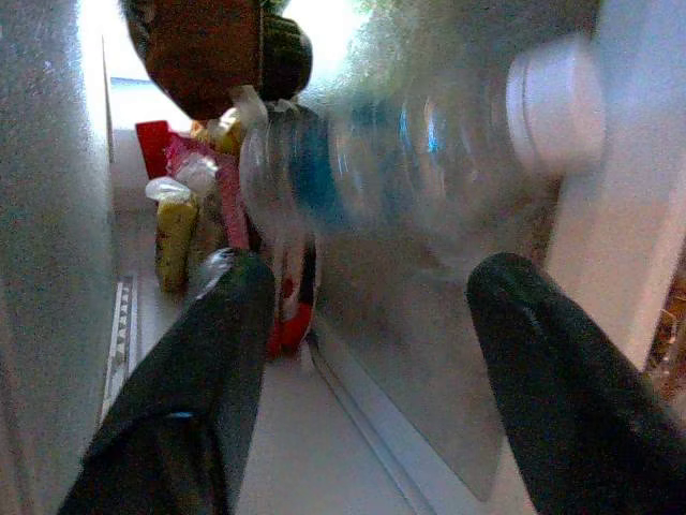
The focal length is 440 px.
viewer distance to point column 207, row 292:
8 cm
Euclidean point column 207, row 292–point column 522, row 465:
6 cm
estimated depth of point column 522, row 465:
8 cm
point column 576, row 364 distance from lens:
6 cm
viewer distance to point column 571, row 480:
6 cm
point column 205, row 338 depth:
7 cm
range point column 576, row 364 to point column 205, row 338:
6 cm
